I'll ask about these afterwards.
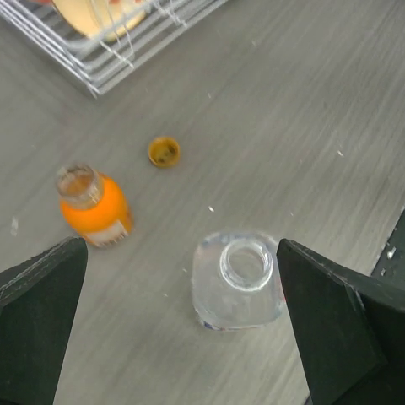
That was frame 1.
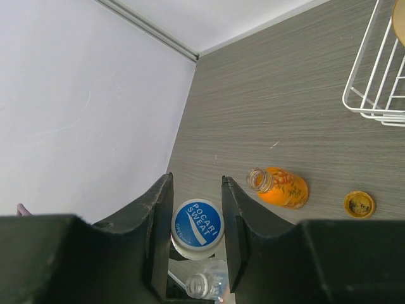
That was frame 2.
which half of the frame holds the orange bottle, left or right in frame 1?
left
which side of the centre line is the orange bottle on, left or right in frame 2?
right
